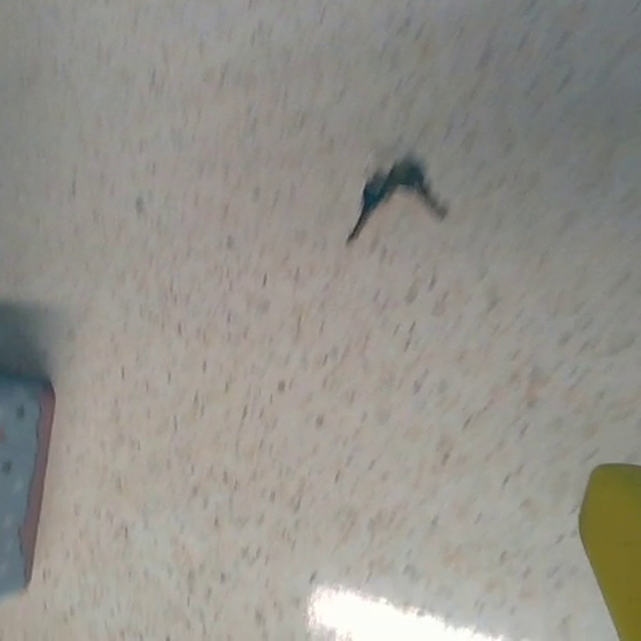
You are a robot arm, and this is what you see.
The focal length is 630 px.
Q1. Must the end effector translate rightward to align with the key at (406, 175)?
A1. Yes

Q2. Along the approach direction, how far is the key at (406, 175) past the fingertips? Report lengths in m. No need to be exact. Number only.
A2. 0.17

